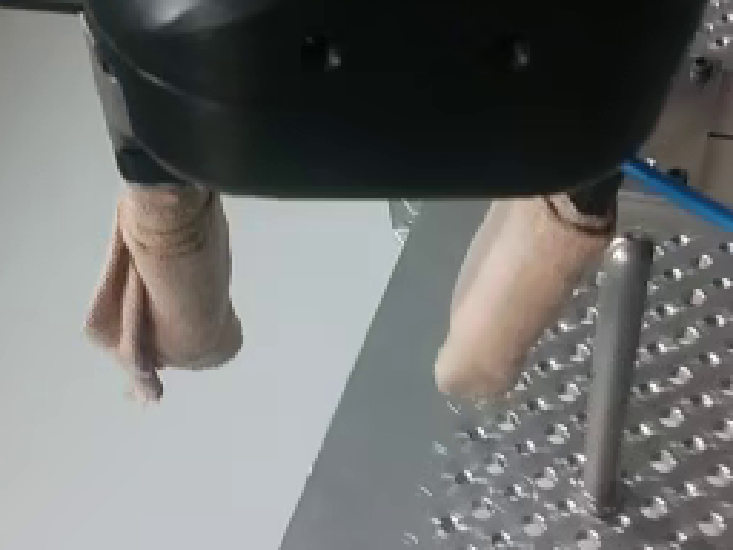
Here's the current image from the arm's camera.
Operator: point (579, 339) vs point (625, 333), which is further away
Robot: That's point (579, 339).
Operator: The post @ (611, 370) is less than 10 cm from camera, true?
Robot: nope
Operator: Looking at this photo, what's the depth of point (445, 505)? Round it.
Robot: It's roughly 35 cm from the lens.
